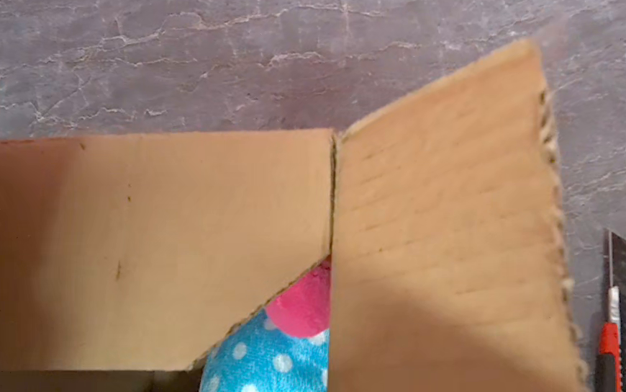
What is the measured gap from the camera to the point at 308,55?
0.367 metres

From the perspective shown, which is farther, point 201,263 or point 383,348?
point 201,263

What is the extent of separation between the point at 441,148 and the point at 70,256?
0.351 feet

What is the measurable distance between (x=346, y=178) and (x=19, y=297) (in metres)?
0.096

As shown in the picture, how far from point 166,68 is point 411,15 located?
0.182m

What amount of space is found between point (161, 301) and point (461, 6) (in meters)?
0.307

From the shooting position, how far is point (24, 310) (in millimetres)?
144

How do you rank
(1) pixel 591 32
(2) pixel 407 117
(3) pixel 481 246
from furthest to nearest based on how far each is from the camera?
(1) pixel 591 32, (2) pixel 407 117, (3) pixel 481 246

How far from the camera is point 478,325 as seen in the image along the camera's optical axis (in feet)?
0.306

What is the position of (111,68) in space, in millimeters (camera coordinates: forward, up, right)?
(397, 85, -144)

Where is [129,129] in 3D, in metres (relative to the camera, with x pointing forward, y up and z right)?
(0.372, 0.041, -0.126)

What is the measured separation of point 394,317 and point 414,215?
2.3 centimetres

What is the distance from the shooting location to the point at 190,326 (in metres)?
0.132

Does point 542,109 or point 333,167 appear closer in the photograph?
point 542,109

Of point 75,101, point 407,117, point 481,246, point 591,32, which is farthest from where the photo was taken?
point 75,101

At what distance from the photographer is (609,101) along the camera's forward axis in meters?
0.307

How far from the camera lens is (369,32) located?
0.364 metres

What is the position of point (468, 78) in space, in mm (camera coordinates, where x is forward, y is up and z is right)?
(117, 26, 38)

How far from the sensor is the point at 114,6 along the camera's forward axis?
0.419 metres

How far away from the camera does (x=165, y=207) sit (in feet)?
0.479

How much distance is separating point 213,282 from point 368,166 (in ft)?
0.168

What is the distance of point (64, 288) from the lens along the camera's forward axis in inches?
5.66
